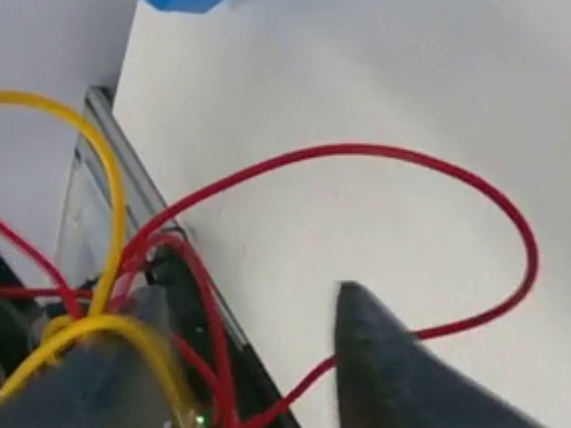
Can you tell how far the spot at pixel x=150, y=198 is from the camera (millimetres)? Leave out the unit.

712

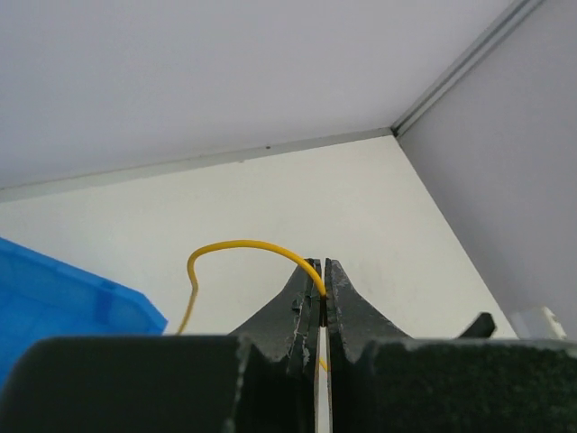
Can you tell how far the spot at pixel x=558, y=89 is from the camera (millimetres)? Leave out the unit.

623

